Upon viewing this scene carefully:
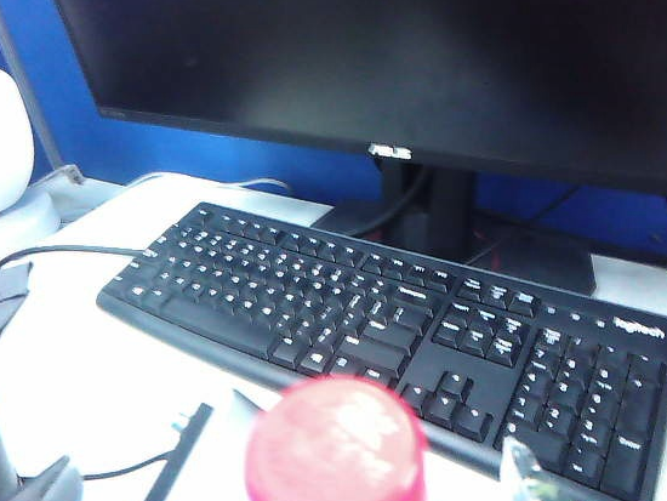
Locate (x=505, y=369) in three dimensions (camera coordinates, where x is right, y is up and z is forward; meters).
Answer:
(0.112, -0.077, 0.358)

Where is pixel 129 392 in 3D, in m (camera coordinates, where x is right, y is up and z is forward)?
(-0.153, -0.106, 0.418)

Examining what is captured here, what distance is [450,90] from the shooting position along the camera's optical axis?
0.335m

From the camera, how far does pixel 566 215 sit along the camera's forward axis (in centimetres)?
49.9

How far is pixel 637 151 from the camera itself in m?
0.301

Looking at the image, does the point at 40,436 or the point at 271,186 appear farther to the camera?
the point at 271,186

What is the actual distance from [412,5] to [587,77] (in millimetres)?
105

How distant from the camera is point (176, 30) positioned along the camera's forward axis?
41.8 cm

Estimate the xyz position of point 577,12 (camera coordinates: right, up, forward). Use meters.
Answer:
(0.123, 0.120, 0.276)

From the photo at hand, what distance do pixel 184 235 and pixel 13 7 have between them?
0.418m

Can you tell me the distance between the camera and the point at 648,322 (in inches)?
14.48

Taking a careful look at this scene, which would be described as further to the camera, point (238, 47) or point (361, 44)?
point (238, 47)

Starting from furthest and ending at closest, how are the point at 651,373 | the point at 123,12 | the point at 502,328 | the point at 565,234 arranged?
the point at 565,234 → the point at 123,12 → the point at 502,328 → the point at 651,373

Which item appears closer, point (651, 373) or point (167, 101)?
point (651, 373)

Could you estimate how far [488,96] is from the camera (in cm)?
32.6

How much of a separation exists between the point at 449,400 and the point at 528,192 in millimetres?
235

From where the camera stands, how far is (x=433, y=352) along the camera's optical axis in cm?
37.8

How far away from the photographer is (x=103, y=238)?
0.608 meters

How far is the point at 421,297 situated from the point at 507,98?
16.0 centimetres

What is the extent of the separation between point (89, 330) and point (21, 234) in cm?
23.9

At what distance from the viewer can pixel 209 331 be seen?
0.433 meters

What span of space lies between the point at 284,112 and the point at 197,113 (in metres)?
0.092

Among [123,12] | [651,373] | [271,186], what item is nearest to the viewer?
[651,373]
